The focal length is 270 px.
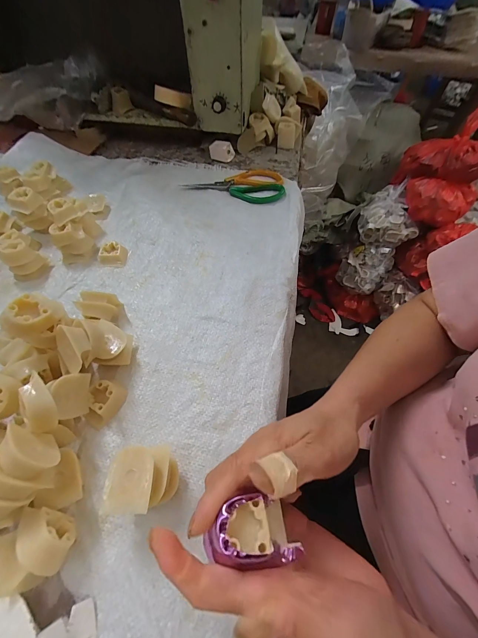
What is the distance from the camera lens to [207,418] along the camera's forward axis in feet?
0.936

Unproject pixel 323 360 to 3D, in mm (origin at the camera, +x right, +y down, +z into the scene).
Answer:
(336, 165, 1095)

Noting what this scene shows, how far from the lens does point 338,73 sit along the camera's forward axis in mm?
1013

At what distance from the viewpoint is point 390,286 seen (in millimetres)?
1105

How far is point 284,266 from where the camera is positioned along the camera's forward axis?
41.2 centimetres

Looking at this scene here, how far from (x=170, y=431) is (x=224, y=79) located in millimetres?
607

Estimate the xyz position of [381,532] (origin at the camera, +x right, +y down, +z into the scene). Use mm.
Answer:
(140, 209, 270)

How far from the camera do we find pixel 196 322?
1.164 feet

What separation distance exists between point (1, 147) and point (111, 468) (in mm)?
834

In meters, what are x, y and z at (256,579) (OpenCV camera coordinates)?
(0.009, 0.141, 0.149)

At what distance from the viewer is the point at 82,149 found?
63.8 cm

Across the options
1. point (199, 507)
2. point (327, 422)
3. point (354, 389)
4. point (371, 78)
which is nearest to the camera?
point (199, 507)

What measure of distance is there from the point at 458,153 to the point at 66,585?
138.7cm

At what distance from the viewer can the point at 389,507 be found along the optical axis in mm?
253

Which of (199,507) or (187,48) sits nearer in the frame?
(199,507)

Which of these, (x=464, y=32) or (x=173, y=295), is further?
(x=464, y=32)

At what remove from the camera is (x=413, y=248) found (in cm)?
108.1

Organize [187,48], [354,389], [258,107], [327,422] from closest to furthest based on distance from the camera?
[327,422] → [354,389] → [187,48] → [258,107]

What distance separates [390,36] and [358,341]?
1217 millimetres

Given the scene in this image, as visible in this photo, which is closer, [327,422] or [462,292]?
[327,422]

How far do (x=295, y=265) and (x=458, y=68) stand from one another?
5.854 feet

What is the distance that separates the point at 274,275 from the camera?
0.399 metres

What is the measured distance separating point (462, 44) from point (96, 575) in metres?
2.058
